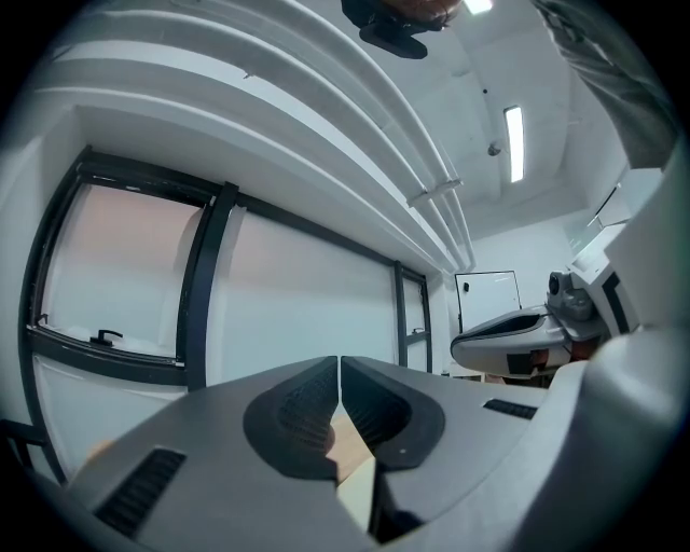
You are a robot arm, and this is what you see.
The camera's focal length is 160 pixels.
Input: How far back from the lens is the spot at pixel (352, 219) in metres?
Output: 1.00 metres
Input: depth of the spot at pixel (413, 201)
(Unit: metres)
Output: 1.06 metres
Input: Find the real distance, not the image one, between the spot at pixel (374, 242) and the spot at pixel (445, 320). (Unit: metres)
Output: 1.57 metres
